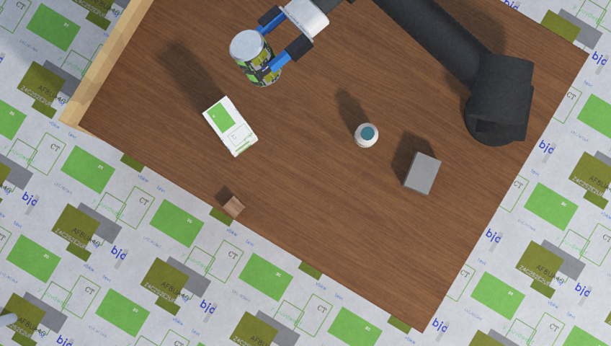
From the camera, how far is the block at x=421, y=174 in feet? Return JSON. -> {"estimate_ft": 10.9}
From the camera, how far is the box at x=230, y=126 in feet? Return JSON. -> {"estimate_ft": 10.6}
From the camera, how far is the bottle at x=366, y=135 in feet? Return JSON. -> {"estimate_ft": 10.7}
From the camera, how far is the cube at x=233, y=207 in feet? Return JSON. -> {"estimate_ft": 11.0}
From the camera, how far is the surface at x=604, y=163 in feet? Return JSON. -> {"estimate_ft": 13.7}
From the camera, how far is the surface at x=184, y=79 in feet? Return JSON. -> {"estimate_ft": 11.1}
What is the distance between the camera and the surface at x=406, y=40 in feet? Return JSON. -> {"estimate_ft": 11.2}
